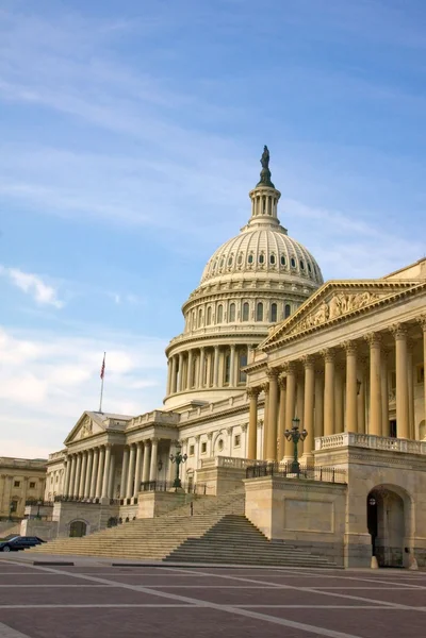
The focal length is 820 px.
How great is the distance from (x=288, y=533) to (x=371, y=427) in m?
13.2

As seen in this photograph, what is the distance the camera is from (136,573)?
31531 millimetres

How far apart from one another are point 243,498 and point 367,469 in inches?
456

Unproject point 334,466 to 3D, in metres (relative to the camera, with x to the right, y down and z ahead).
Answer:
(7.33, 8.86, 49.09)

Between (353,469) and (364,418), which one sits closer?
(353,469)

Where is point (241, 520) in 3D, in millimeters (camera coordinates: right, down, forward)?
(1685, 12051, 48781)

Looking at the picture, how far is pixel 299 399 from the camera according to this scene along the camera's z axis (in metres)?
71.5

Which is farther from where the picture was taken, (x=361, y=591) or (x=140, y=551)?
(x=140, y=551)

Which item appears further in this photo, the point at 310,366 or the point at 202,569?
the point at 310,366

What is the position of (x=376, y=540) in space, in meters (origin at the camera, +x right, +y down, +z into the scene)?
(10.16, 13.79, 50.75)

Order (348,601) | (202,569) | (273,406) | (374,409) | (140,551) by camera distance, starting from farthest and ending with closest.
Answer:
(273,406)
(374,409)
(140,551)
(202,569)
(348,601)

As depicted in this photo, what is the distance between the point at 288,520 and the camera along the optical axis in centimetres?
4703

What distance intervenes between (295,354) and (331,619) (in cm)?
5130

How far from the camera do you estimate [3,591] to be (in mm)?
21766

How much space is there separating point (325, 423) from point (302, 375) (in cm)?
913

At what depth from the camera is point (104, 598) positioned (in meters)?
20.8

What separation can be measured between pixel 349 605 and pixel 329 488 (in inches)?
1054

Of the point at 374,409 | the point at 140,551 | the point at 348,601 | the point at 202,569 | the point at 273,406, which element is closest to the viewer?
the point at 348,601

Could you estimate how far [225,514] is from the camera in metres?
51.1

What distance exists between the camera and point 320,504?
47750mm

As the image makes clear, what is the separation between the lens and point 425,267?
54938 mm

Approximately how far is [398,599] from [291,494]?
77.2ft

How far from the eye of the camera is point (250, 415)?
7950cm
